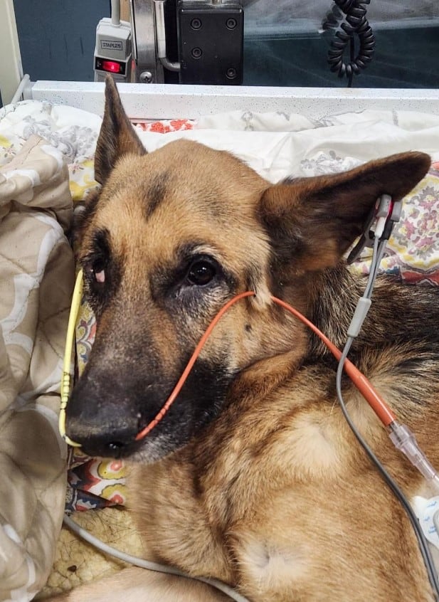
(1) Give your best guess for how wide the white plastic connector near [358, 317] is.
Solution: about 0.9 centimeters
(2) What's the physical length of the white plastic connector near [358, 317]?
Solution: about 3.1 centimeters
